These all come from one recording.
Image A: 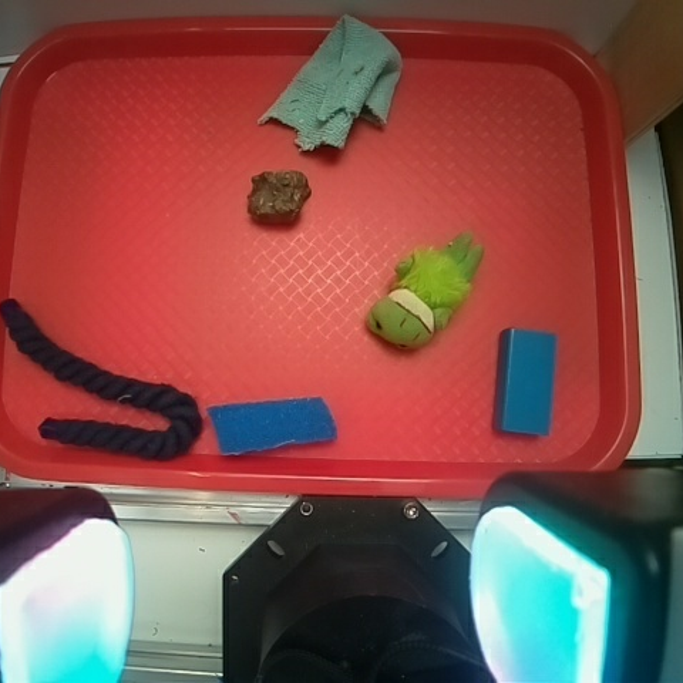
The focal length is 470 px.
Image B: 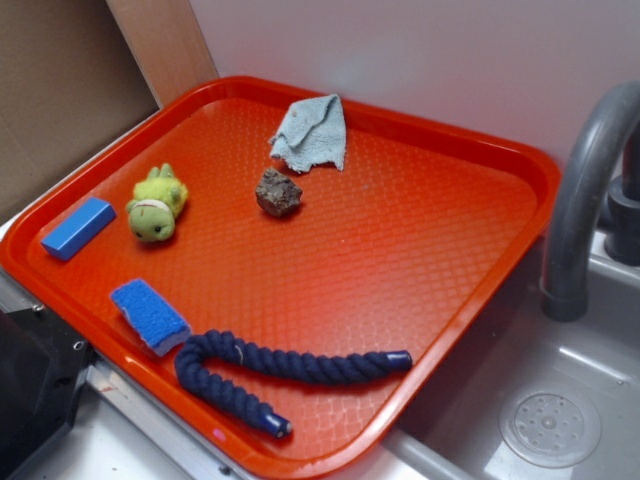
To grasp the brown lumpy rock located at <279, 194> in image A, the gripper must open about four centimetres.
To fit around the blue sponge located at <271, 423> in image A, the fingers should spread three centimetres.
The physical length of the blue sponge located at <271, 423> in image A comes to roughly seven centimetres.
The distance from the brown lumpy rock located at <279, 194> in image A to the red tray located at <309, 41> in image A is eleven centimetres.
